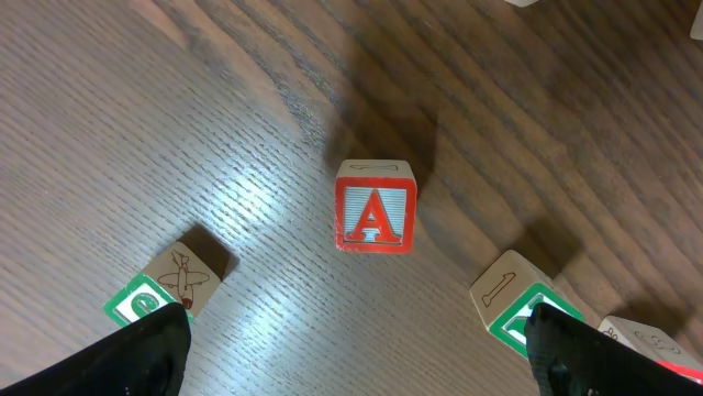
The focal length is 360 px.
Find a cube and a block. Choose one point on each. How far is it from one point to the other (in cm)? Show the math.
Cube: at (638, 336), depth ~ 16.3 cm
Block: at (375, 183), depth ~ 12.9 cm
Gap in the image plane ~ 14.1 cm
Depth gap = 16.3 - 12.9 = 3.4 cm
Total distance = sqrt(gap in the image plane**2 + depth gap**2) = sqrt(14.1**2 + 3.4**2) = 14.5 cm
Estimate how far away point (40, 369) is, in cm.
20.6
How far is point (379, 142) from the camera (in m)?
0.155
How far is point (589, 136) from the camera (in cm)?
15.0
